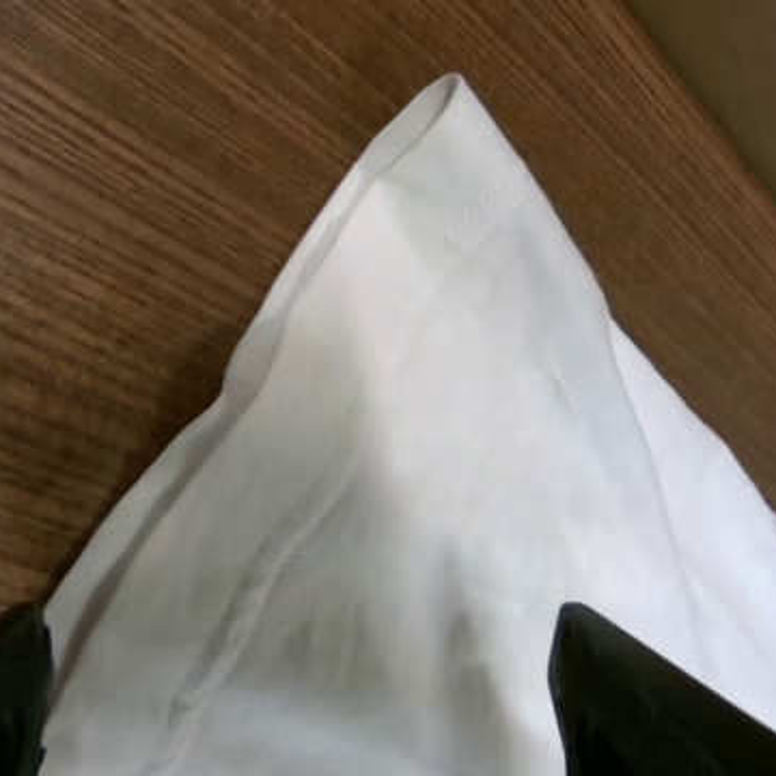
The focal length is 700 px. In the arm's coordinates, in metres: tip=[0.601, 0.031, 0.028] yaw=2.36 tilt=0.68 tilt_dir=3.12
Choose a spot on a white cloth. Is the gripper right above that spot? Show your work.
White cloth: pixel (447, 470)
Going straight down, the gripper lands at: (203, 575)
Gap right in the picture ≈ 0.055 m
Gap up in the picture ≈ 0.017 m
Picture right, in the arm's axes = (cos(yaw), sin(yaw)) = (cos(2.36), sin(2.36)) = (-0.710, 0.704)
Picture up, in the arm's axes = (-sin(yaw), cos(yaw)) = (-0.704, -0.710)
Move = gap right × picture right + gap up × picture up = 0.055 × (-0.710, 0.704) + 0.017 × (-0.704, -0.710) = (-0.051, 0.027) m
New position = tip + move = (0.601, 0.031) + (-0.051, 0.027) = (0.550, 0.058) m
Length of the move = √((-0.051)² + 0.027²) = 0.058 m
Lined up (within 0.02 m)? 0.058 ≥ 0.02, so no
